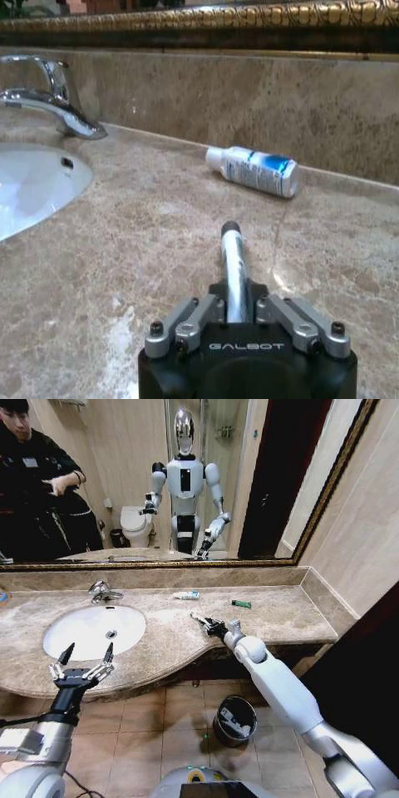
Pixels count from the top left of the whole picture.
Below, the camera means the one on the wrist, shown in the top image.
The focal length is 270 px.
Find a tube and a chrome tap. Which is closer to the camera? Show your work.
Tube: pixel (253, 168), depth ≈ 36.5 cm
Chrome tap: pixel (48, 100), depth ≈ 53.2 cm
Compare the depths: 36.5 < 53.2
Closer: tube
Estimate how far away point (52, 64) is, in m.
0.54
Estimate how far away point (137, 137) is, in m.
0.57
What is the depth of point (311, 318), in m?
0.15
